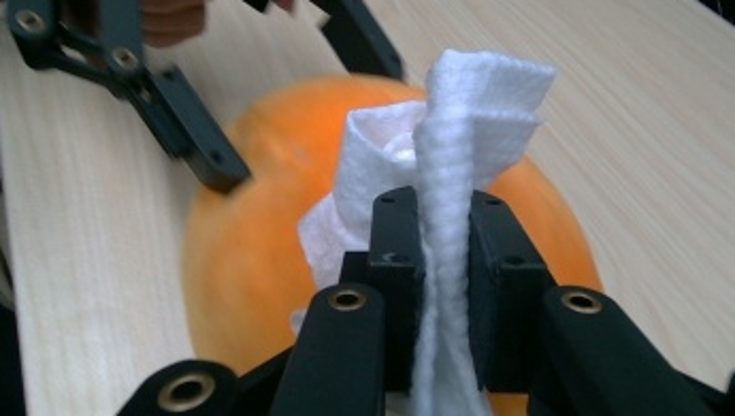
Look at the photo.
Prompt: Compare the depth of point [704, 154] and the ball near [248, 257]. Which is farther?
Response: point [704, 154]

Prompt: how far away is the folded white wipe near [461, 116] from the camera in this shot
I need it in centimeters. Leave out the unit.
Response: 8.7

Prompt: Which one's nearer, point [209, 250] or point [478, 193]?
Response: point [478, 193]

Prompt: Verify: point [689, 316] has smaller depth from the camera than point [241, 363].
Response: No

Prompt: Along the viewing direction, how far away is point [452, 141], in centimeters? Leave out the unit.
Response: 8.6

